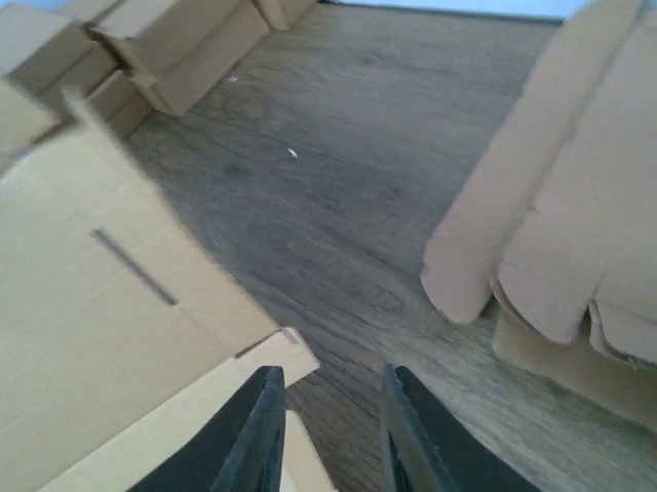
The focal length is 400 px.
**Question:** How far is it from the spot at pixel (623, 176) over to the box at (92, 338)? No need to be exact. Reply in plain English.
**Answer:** The vector from the spot at pixel (623, 176) to the box at (92, 338) has a length of 35 cm.

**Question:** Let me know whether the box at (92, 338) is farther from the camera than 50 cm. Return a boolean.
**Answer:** false

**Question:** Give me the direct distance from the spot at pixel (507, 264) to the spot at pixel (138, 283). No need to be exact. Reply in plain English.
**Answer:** The estimated distance from the spot at pixel (138, 283) to the spot at pixel (507, 264) is 22 cm.

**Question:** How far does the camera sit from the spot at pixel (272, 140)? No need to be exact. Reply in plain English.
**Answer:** The depth of the spot at pixel (272, 140) is 43 cm.

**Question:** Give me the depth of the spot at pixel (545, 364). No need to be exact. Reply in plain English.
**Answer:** In camera coordinates, the spot at pixel (545, 364) has a depth of 23 cm.

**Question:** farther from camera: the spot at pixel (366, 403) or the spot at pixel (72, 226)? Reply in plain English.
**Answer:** As for the spot at pixel (366, 403) and the spot at pixel (72, 226), the farther away is the spot at pixel (366, 403).

